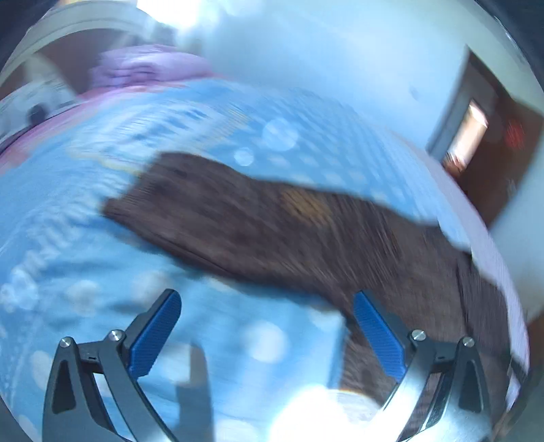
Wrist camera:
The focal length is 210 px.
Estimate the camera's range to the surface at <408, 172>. 479 millimeters
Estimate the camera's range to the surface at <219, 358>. 112 millimeters
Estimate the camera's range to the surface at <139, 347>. 60 millimeters
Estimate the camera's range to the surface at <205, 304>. 135 millimeters
